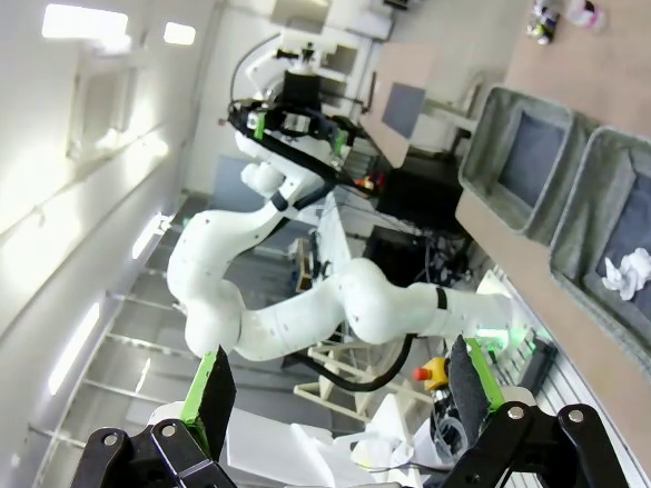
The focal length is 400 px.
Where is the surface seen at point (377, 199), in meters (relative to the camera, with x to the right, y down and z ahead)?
(0.249, -0.212, 1.931)

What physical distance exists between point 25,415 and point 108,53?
102.07 inches

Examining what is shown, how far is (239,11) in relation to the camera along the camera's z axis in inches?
213.27

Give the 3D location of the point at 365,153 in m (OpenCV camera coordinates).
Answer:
(0.223, -0.499, 2.227)

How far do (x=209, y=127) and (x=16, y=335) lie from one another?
4.694 m

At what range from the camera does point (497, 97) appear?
746 mm

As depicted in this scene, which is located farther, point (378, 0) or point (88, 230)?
point (378, 0)

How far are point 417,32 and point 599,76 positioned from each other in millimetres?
4351

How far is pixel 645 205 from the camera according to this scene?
41.7cm

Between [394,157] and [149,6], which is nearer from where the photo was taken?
[394,157]

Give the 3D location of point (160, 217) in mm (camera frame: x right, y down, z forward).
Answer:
(-2246, -369, 5284)

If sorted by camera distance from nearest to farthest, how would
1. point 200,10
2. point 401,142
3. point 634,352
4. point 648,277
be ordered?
1. point 634,352
2. point 648,277
3. point 401,142
4. point 200,10

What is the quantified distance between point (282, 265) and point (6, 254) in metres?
3.876

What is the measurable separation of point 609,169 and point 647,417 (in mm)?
330

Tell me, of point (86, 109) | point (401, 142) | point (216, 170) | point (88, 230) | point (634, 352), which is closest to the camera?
point (634, 352)

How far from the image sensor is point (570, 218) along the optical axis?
486mm

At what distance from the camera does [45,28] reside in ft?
5.157

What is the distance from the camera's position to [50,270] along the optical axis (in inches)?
91.09

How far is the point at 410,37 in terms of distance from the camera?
4.547 meters

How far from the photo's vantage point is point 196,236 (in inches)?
29.39

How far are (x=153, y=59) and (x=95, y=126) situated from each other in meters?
1.260

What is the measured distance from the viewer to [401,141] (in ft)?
6.116

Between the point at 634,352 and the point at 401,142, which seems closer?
the point at 634,352
